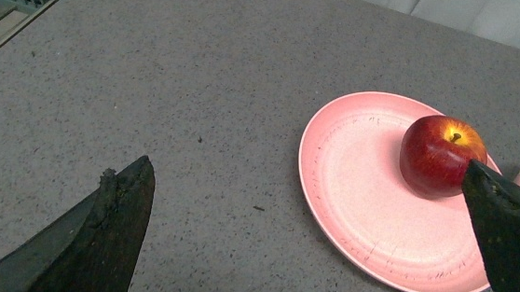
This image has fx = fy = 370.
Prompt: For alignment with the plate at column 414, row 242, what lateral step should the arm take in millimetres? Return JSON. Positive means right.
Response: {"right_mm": 125}

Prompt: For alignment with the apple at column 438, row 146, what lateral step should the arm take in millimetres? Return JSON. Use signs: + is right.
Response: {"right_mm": 145}

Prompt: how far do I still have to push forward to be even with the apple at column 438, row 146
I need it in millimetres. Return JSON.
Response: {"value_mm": 199}

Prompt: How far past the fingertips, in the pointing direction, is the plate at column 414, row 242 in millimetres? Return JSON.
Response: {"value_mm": 159}

